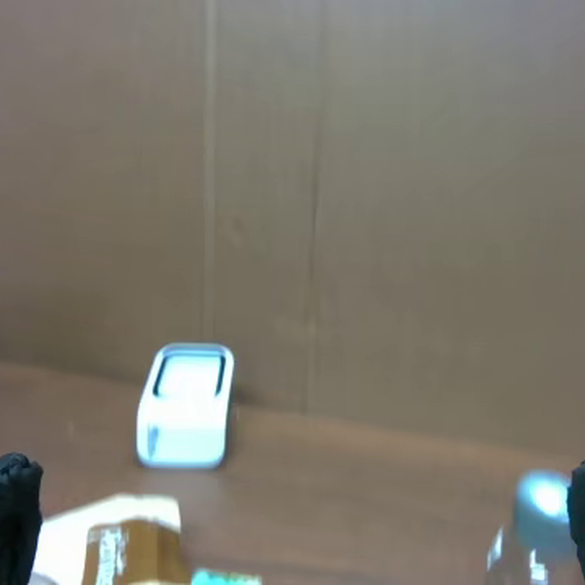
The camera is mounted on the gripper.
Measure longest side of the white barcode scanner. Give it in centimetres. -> Around 14.1 cm, longest side.
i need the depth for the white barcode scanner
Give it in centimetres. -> 54.9 cm.
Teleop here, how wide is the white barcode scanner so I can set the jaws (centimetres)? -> My estimate is 9.0 cm.
